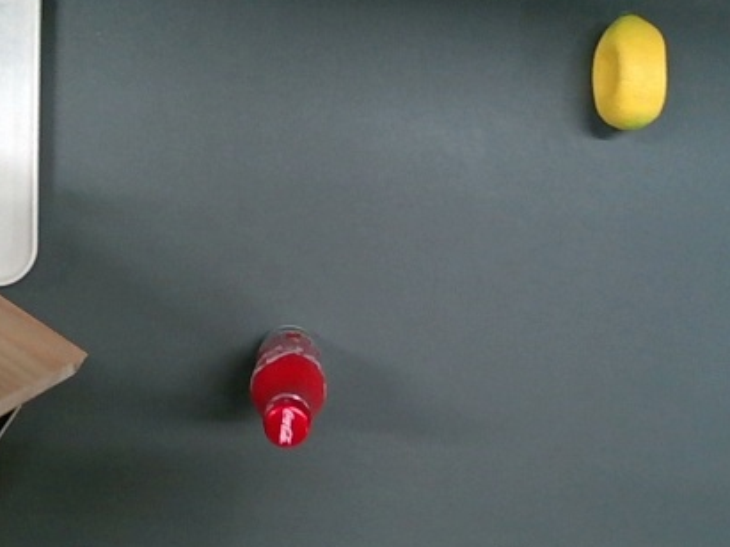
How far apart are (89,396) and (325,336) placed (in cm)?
20.8

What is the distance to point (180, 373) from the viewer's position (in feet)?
1.877

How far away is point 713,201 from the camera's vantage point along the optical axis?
0.605m

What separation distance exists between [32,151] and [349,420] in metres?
0.342

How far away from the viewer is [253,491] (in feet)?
1.931

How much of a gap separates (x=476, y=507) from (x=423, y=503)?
49 mm

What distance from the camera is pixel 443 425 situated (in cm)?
60.1

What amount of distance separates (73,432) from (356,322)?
0.856 ft

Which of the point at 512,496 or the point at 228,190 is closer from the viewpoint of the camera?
the point at 228,190

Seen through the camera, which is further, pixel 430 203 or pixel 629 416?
pixel 629 416

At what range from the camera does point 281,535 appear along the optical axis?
59.6cm

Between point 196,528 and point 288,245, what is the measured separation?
265 millimetres

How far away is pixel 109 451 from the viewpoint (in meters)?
0.572

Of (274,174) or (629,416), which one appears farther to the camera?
(629,416)

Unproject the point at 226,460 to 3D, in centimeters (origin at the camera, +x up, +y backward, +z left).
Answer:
(-16.5, -58.4, 12.2)

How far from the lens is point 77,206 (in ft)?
1.803

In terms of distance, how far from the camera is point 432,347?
1.944 feet

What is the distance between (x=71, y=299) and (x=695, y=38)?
55.7 centimetres

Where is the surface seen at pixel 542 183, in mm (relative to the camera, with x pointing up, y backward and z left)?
(74, -588, -147)

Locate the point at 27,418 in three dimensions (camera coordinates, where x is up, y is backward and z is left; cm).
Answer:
(-12.4, -56.1, 28.9)

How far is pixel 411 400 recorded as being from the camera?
0.595 m
